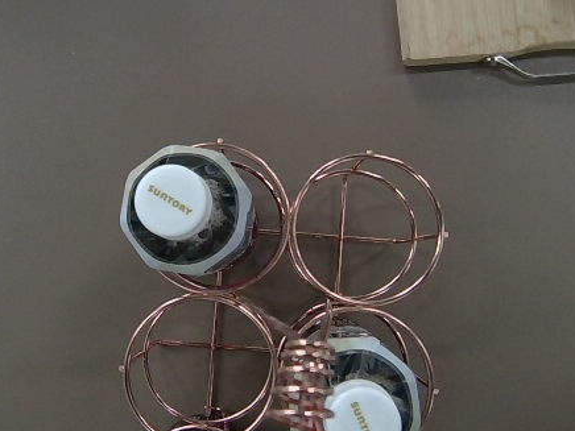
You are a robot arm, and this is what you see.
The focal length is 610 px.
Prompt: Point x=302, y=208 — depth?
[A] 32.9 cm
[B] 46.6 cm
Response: B

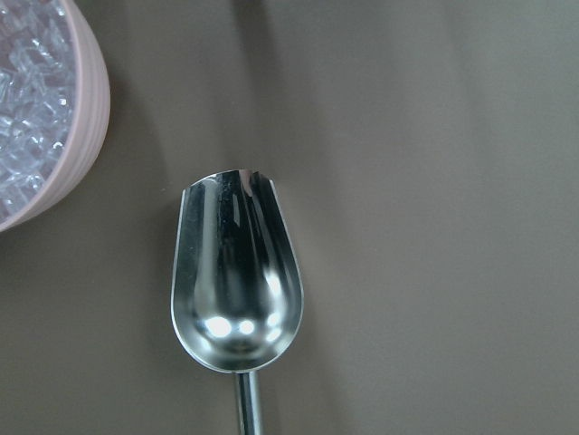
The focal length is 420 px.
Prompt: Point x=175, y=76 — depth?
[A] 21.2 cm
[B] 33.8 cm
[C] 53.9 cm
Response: B

